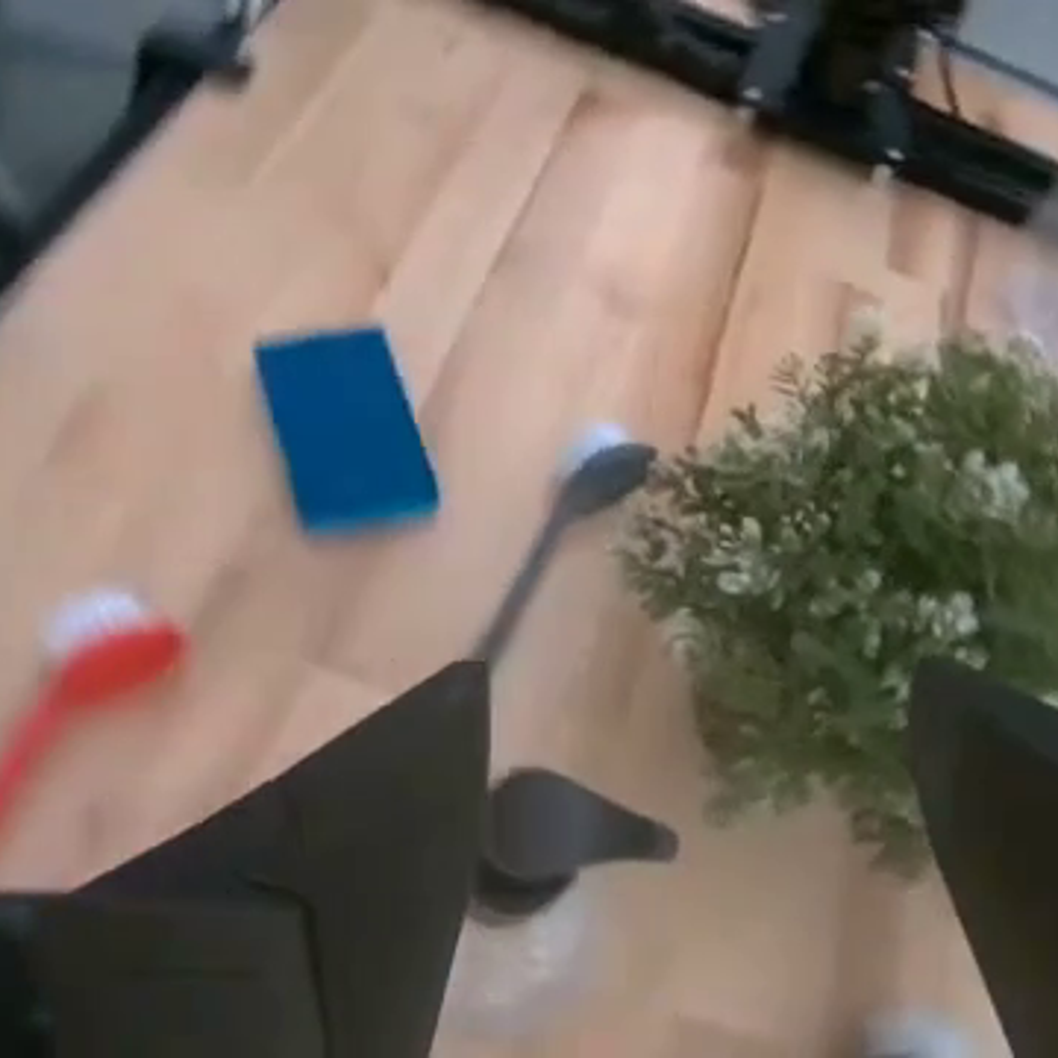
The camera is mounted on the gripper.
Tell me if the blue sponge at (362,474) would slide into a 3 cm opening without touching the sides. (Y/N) N
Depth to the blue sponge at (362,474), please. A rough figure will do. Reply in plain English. Relative to the camera, the blue sponge at (362,474) sits at a depth of 43 cm.
